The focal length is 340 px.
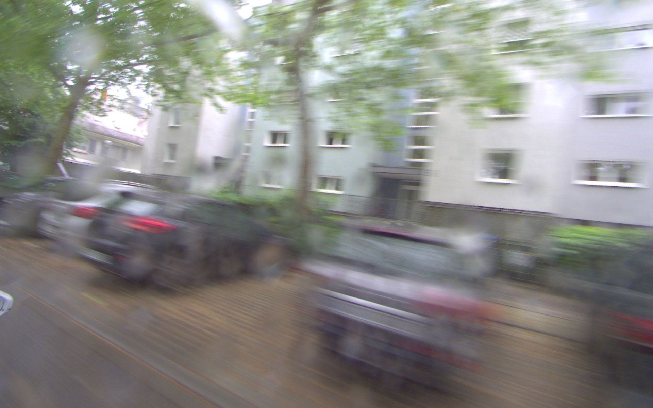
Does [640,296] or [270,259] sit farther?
[270,259]

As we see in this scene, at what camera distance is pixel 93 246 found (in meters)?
4.71

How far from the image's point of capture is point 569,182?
47.1 feet

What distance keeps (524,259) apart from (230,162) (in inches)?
792

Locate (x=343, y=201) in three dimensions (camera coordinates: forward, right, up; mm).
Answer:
(19811, 923, 679)

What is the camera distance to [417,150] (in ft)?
73.3

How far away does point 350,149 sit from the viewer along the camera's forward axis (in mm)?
19868

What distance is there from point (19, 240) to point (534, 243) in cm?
1344

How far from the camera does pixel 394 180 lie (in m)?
20.5

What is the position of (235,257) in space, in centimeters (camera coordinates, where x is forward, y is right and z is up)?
(606, -167, -77)

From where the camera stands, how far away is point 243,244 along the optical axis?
20.3ft

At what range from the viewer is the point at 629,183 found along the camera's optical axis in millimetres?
15512

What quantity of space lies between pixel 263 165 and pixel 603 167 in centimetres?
1851

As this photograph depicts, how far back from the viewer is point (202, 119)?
24879 mm

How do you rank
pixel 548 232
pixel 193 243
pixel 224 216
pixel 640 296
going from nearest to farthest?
pixel 640 296 < pixel 193 243 < pixel 224 216 < pixel 548 232

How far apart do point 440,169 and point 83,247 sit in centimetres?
1413

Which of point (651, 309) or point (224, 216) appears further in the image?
point (224, 216)

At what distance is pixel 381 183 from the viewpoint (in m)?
20.9

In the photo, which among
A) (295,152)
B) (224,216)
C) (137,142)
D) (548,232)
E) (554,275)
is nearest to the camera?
(224,216)

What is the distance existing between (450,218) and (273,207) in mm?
8151

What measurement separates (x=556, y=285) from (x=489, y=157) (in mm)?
6920

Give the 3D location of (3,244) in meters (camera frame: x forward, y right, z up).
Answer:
(6.81, -6.60, -0.61)

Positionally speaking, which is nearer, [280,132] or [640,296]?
[640,296]
